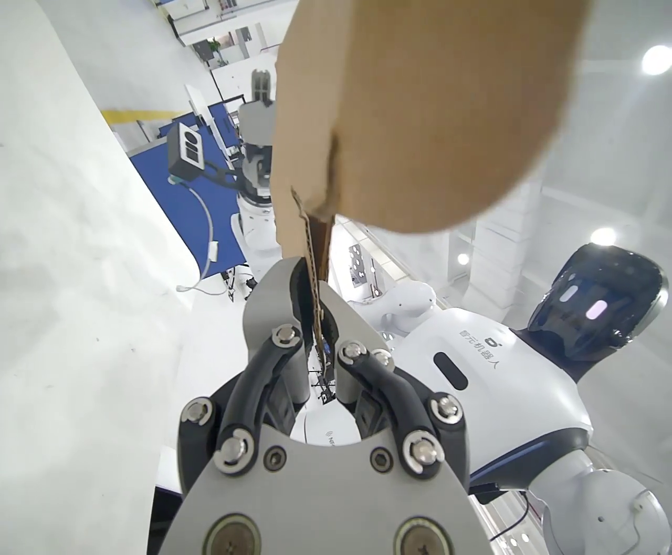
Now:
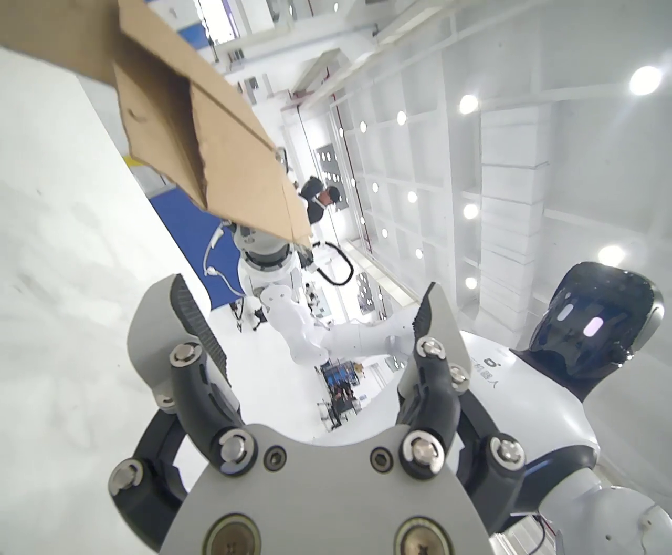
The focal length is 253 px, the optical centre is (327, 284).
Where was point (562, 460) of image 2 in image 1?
[555, 442]
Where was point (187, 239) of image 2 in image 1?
[169, 204]
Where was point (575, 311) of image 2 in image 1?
[578, 293]
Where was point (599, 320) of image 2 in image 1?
[603, 304]
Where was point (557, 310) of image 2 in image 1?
[560, 291]
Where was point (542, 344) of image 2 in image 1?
[541, 324]
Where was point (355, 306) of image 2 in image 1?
[347, 278]
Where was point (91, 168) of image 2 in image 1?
[60, 117]
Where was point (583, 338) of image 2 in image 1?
[583, 321]
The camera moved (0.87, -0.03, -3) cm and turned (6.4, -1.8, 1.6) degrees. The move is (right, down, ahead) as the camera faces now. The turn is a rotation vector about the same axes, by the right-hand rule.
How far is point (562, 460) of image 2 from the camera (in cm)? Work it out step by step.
In image 1: (555, 442)
Lens distortion: too large to triangulate
Depth by eye ~ 30.7 cm
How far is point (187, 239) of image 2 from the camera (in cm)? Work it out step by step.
In image 1: (169, 204)
Lens distortion: small
Without the rotation = (169, 204) rotated by (-6.4, 1.8, -1.6) degrees = (182, 239)
Disparity in x = 182 - 187 = -5 px, too small to triangulate
Depth by eye ~ 113.7 cm
